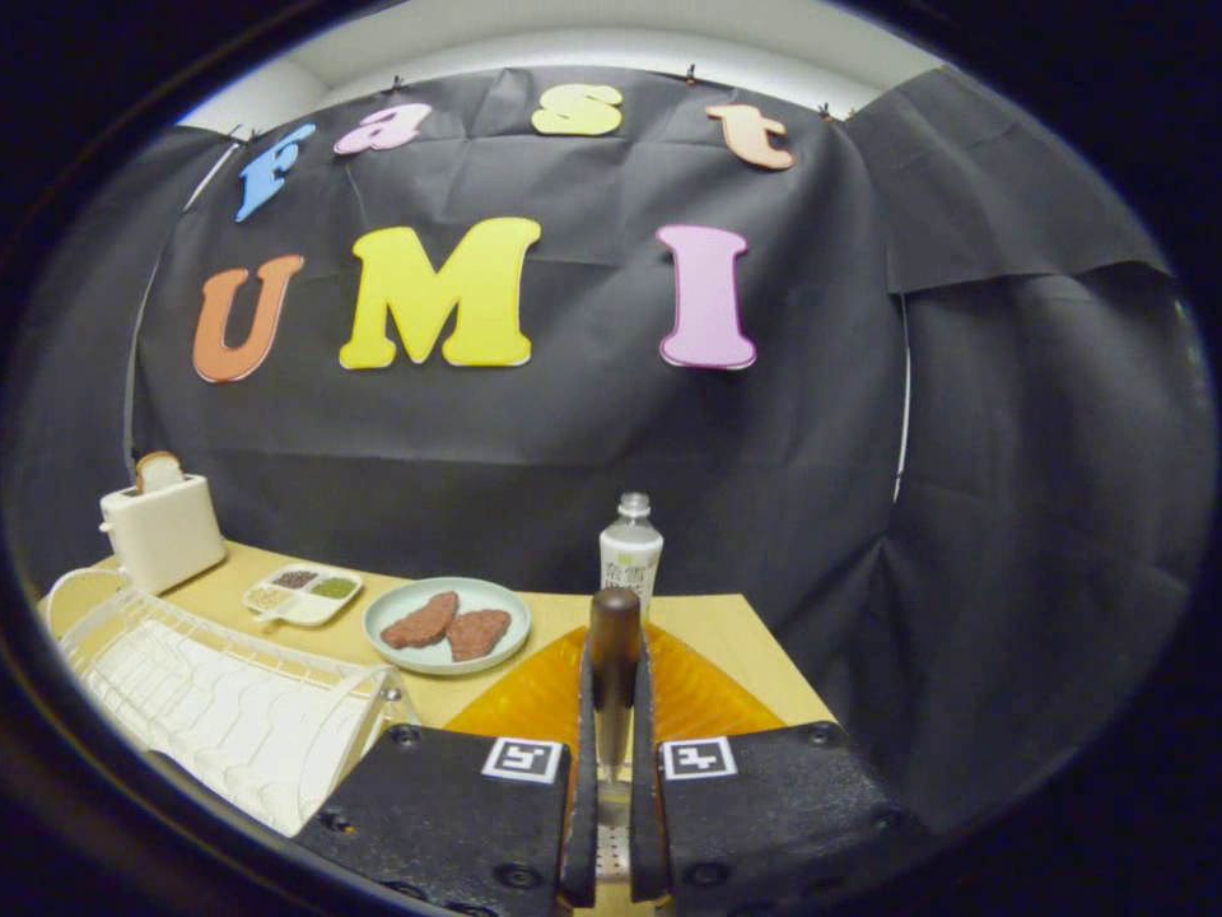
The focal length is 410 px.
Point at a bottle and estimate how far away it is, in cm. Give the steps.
Location: (632, 550)
Endpoints: (599, 542), (660, 555)
Apparent size = √((660 - 599)² + (555 - 542)²) = 62 px
True size ≈ 5.7 cm
Depth = focal length × true size / apparent size = 410 × 5.7 / 62 = 37.7 cm
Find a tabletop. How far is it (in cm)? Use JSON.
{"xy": [738, 631], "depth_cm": 49.2}
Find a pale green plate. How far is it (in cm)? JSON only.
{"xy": [390, 609], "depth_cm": 44.2}
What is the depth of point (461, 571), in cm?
65.3
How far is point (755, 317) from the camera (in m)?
0.632
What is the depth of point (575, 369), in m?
0.624
